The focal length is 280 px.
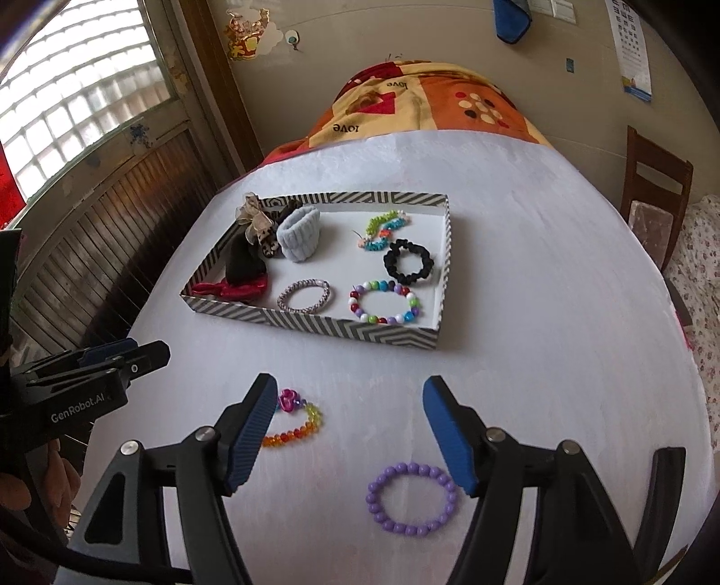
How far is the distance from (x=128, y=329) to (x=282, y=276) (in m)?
0.40

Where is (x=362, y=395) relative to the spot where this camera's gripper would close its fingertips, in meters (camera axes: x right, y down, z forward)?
(0.012, 0.042, 0.109)

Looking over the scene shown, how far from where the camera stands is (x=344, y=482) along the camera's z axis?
0.19 metres

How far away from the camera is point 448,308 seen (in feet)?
0.91

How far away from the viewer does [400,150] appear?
42.8 centimetres

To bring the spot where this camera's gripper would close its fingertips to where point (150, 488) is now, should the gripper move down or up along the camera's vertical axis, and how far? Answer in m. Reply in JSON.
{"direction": "down", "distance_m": 0.018}

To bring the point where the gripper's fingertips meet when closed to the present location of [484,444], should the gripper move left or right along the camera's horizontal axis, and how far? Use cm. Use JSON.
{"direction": "right", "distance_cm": 4.1}

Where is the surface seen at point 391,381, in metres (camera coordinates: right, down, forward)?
(0.039, 0.067, 0.241)

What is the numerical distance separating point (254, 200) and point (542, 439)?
1.620 ft

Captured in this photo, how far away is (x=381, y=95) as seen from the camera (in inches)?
20.94

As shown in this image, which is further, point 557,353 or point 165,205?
point 165,205

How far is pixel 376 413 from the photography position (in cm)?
22.5

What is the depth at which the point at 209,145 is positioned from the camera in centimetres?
63.0

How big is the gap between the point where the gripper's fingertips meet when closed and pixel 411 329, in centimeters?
11.5

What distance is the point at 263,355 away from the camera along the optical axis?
11.21 inches

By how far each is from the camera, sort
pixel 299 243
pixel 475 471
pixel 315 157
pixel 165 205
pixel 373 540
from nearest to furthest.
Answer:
pixel 475 471 → pixel 373 540 → pixel 299 243 → pixel 315 157 → pixel 165 205

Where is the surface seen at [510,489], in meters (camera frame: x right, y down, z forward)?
(0.042, 0.047, 0.050)

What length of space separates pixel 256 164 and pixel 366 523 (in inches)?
38.33

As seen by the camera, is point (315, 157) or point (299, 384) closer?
point (299, 384)

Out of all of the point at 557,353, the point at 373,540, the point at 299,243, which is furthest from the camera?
the point at 299,243

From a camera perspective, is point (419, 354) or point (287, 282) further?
point (287, 282)

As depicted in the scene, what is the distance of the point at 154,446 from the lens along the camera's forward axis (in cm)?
23.3

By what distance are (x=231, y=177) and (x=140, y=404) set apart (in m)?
0.73

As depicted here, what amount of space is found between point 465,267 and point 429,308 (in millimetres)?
77

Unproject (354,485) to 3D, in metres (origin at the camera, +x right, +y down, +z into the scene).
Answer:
(0.005, 0.144, 0.189)

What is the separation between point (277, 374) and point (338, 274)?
141mm

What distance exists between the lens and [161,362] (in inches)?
6.22
